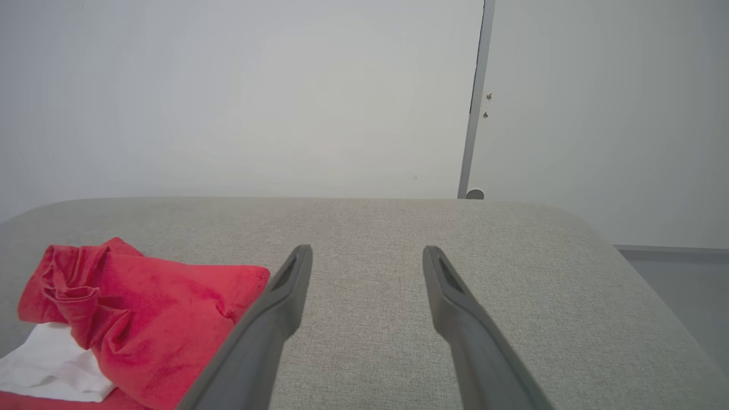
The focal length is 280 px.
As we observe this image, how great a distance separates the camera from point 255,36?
1.733 feet

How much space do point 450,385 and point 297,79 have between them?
560 millimetres

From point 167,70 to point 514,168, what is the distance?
2.632 ft

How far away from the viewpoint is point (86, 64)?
59.2 cm

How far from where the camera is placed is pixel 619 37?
20.35 inches

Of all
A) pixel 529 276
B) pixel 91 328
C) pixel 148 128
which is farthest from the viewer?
pixel 148 128

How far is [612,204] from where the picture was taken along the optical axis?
27.03 inches

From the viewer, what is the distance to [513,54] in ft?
1.816

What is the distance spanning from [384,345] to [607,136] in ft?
2.264

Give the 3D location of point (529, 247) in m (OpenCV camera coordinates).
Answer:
(0.201, 0.054, 0.342)

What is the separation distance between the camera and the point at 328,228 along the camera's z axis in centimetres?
38.8

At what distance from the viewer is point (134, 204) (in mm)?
509

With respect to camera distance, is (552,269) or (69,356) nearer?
(69,356)

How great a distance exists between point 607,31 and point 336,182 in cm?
61.7

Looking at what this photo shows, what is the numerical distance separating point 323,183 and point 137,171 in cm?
50.2

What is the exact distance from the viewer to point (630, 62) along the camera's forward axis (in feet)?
1.754

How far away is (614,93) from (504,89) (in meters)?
0.223

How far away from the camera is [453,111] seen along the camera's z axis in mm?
563

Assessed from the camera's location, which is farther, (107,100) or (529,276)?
(107,100)

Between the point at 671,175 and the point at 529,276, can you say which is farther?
the point at 671,175

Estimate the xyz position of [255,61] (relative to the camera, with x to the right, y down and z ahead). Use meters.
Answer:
(-0.215, -0.281, 0.555)

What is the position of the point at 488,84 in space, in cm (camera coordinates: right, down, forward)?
(26.0, -24.8, 58.6)

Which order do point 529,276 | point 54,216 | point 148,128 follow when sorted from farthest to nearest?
1. point 148,128
2. point 54,216
3. point 529,276
